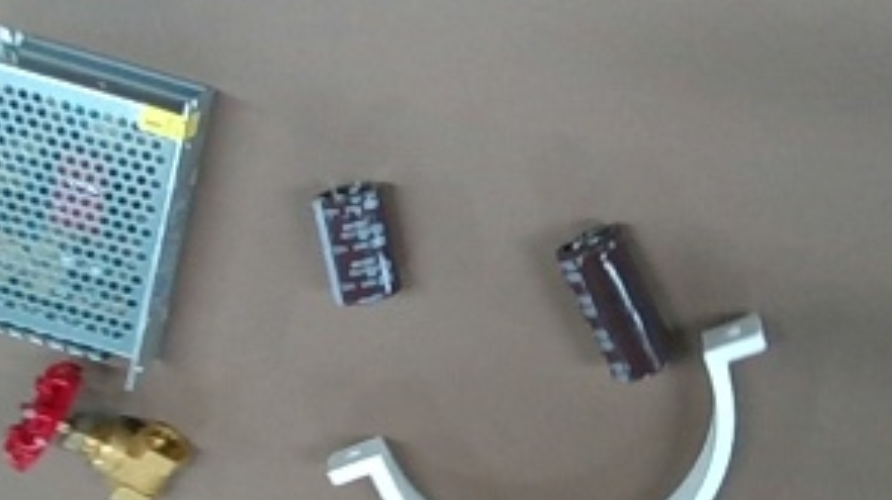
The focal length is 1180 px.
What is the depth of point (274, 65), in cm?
49.7
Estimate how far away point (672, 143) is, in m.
0.490
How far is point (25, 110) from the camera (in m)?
0.477
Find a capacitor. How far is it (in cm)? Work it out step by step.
Pixel: (608, 301)
Edge pixels: (582, 231), (654, 374)
Span in pixels = sqrt((654 - 582)**2 + (374 - 231)**2) = 160 px
Actual span ~ 6.7 cm
Depth = focal length * actual span / span in pixels = 1180 * 6.7 / 160 = 49.4 cm
